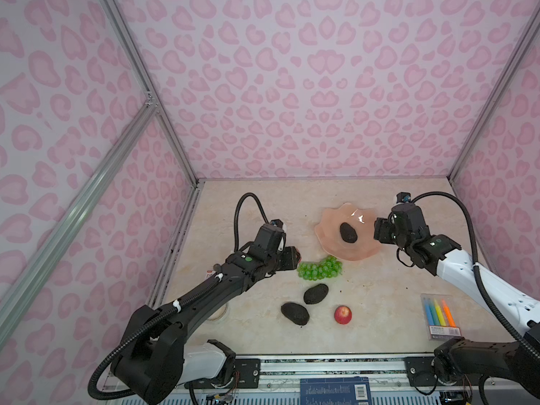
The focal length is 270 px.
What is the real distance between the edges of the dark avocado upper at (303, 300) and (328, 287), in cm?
8.6
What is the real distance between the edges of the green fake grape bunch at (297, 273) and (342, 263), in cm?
15.8
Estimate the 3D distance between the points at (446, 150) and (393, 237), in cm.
64.8
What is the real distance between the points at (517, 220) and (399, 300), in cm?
48.2
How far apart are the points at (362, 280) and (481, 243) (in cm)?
52.6
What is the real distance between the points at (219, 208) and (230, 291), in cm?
64.8
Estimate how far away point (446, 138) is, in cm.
111.2
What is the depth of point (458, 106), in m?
1.004
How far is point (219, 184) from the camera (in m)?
1.225
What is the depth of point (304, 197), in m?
1.180
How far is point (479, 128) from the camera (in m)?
1.040
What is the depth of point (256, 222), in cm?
108.6
